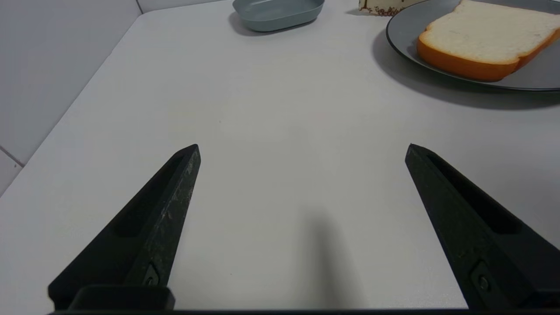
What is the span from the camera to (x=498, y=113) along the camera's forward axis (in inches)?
9.89

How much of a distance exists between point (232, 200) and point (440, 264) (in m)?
0.149

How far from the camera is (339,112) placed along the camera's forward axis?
0.913 ft

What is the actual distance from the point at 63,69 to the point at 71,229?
0.713 feet

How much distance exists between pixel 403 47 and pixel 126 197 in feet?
1.075

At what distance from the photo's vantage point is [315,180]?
22.6 cm

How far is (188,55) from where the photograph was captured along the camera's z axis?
39.9 centimetres

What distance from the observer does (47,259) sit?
0.204 metres

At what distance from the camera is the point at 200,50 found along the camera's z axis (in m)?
0.405

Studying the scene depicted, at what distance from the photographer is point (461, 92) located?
0.907 ft

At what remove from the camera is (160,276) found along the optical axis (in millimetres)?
79

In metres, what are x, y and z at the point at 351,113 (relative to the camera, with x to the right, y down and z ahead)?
(0.073, -0.041, 0.275)

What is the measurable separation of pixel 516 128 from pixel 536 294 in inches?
9.25

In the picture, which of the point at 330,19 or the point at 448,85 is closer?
the point at 448,85

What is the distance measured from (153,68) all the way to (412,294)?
0.390 meters

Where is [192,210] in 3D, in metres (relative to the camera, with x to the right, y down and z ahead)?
(-0.066, 0.043, 0.221)

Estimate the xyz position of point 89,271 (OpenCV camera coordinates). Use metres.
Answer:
(-0.043, 0.026, 0.064)

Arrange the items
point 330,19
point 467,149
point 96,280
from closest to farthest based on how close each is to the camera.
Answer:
point 96,280, point 467,149, point 330,19

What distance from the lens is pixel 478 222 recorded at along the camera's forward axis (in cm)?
7.7

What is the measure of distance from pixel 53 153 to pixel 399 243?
32.9cm

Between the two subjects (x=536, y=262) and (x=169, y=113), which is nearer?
(x=536, y=262)

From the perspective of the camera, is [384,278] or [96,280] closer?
[96,280]

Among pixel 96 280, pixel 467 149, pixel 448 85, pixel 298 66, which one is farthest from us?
pixel 298 66
